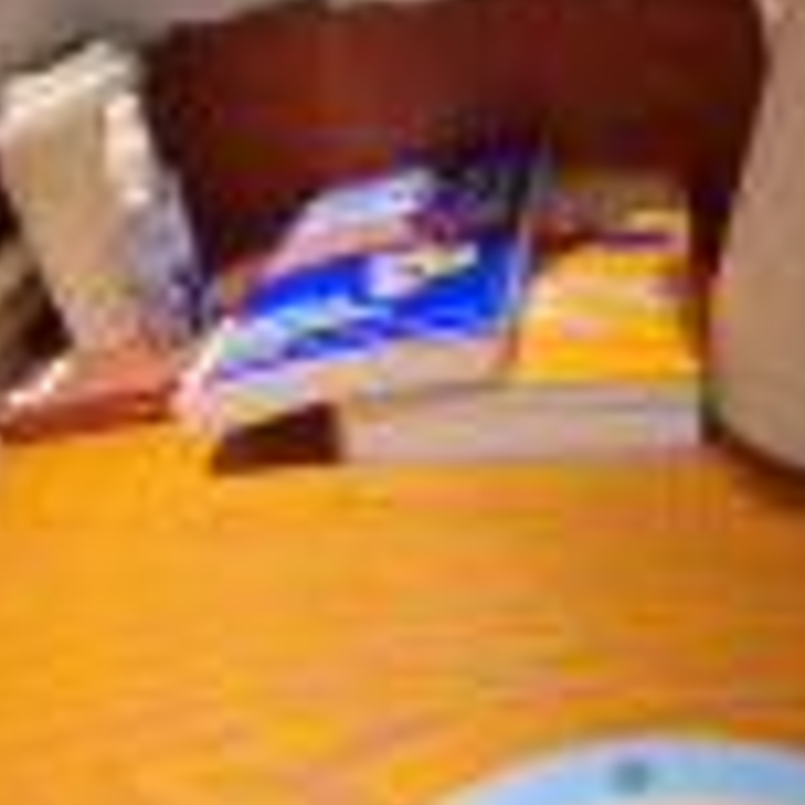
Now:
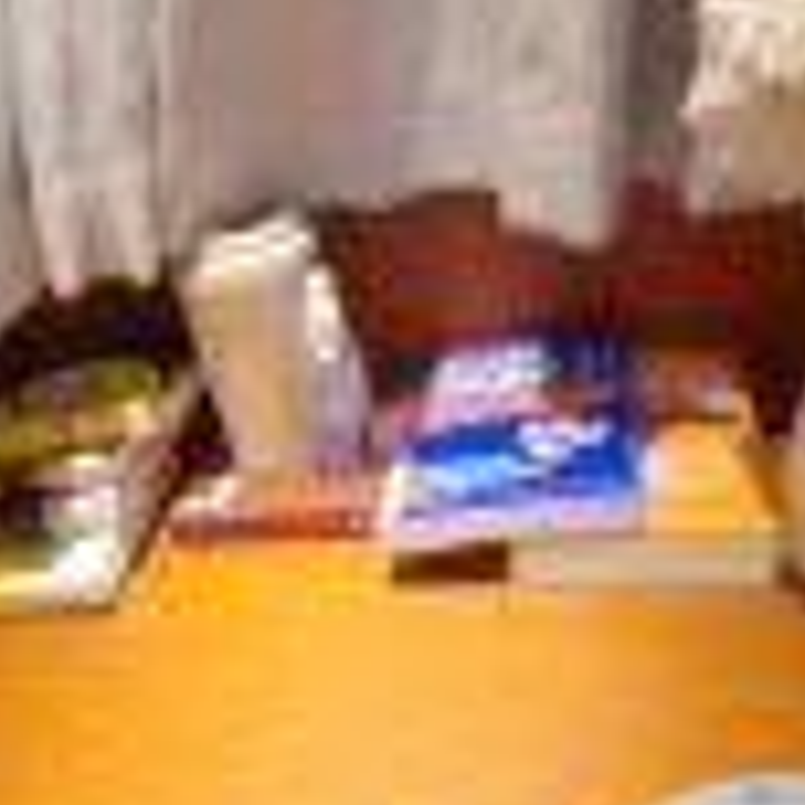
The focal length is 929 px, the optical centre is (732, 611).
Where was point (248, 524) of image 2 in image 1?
[66, 414]
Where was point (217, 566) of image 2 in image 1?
[39, 469]
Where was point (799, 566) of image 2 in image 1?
[732, 426]
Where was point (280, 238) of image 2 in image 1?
[87, 70]
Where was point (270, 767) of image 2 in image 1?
[30, 720]
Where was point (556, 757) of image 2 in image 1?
[355, 707]
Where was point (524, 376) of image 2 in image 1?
[397, 205]
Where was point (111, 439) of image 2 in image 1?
out of view
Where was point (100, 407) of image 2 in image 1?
out of view
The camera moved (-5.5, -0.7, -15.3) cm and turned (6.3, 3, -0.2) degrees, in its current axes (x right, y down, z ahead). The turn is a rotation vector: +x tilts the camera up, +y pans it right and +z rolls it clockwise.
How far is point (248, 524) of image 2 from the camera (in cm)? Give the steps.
Same point in image 1: (66, 414)
Lens distortion: too large to triangulate
Depth by eye ≈ 51.7 cm
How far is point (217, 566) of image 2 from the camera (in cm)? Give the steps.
Same point in image 1: (39, 469)
Lens distortion: too large to triangulate
Depth by eye ≈ 50.7 cm
